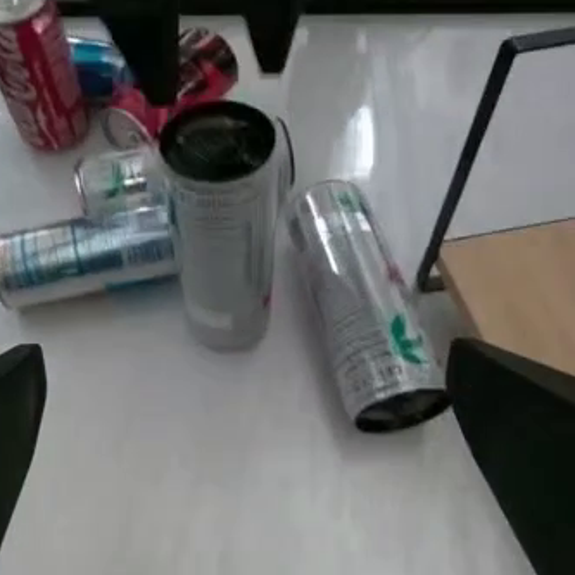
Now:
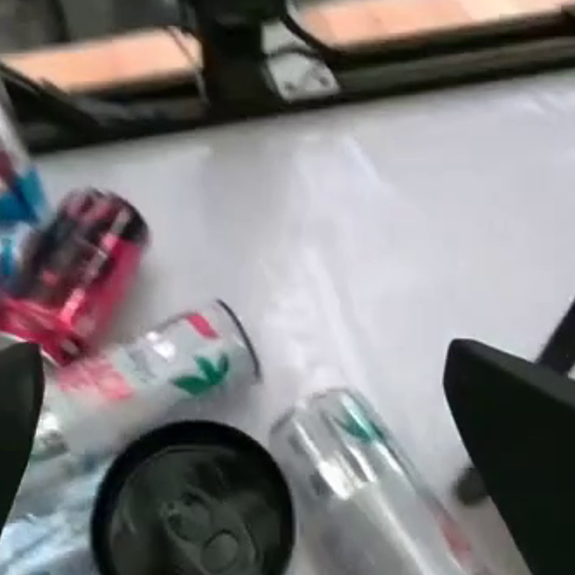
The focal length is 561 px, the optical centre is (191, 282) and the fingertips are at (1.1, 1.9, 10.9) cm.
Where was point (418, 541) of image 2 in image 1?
[368, 267]
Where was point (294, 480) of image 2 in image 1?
[296, 231]
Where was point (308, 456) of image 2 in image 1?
[309, 214]
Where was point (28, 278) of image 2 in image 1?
[142, 80]
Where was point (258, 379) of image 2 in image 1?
[291, 183]
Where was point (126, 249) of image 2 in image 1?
[219, 78]
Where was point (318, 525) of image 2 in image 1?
[305, 259]
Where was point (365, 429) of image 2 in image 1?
[354, 204]
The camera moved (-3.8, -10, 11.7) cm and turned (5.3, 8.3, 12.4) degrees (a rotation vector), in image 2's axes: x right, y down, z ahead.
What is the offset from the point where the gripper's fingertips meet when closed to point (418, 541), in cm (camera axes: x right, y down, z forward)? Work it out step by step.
Match in image 1: (368, 267)
Lens distortion: small
Without the rotation = (368, 267) rotated by (-5.3, -8.3, -12.4) degrees = (281, 290)
Shift in y = 290 - 541 = -251 px
Pixels from centre = 290 - 282 = 8 px
Depth = (focal length × move down - pixels from centre × move ahead) / shift = (561 × (-10) - 8 × 11.7) / (-251) = (-5610 - 93.6) / (-251) = -5703.6 / (-251) = 22.7 cm
Right of the camera ≈ 9.3 cm
Down from the camera ≈ 10.6 cm
Offset = (right, down, depth) - fingertips = (9.3, 10.6, 22.7) - (1.1, 1.9, 10.9) = (8.2, 8.7, 11.8) cm
Would the fingertips close on that exact spot? no
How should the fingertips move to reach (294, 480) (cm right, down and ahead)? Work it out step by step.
Match in image 1: (296, 231)
Lens distortion: small
Without the rotation = (296, 231) rotated by (-5.3, -8.3, -12.4) degrees = (206, 271)
Shift in y = 271 - 480 = -209 px
Pixels from centre = 271 - 282 = -11 px
Depth = (focal length × move down - pixels from centre × move ahead) / shift = (561 × (-10) - (-11) × 11.7) / (-209) = (-5610 - (-128.7)) / (-209) = -5481.3 / (-209) = 26.2 cm
Right of the camera = (x - centre x) × depth / focal length = (294 - 191) × 26.2 / 561 = 4.8 cm
Down from the camera = (y - centre y) × depth / focal length = (480 - 282) × 26.2 / 561 = 9.2 cm
Offset = (right, down, depth) - fingertips = (4.8, 9.2, 26.2) - (1.1, 1.9, 10.9) = (3.7, 7.3, 15.3) cm
Would the fingertips close on that exact spot? no
